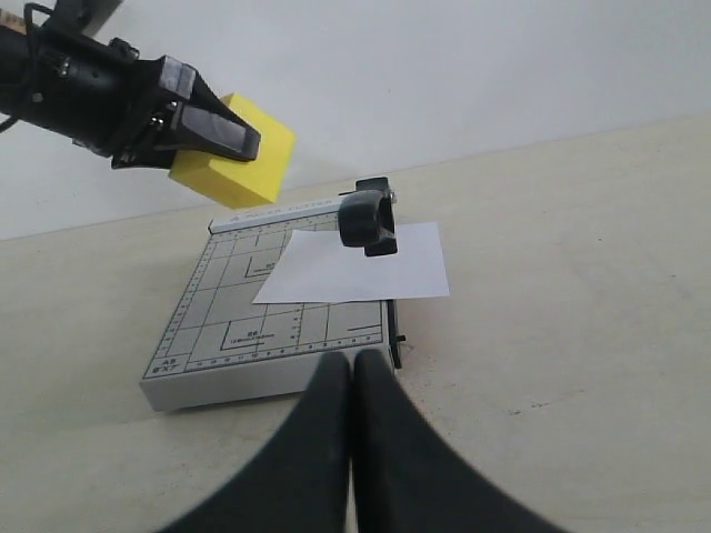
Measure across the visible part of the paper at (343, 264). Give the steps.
Actual size: about 14.5 cm
Endpoints: (274, 269), (442, 259)
Size in pixels = sqrt((442 - 274)^2 + (269 - 259)^2) = 168 px
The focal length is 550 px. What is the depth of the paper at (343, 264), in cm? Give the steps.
Distance from the camera = focal length * actual size / size in pixels = 550 * 14.5 / 168 = 47.5 cm
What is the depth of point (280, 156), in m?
0.374
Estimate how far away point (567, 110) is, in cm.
64.0
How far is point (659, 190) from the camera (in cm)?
51.8
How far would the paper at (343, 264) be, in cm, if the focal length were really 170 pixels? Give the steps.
Distance from the camera = focal length * actual size / size in pixels = 170 * 14.5 / 168 = 14.7 cm
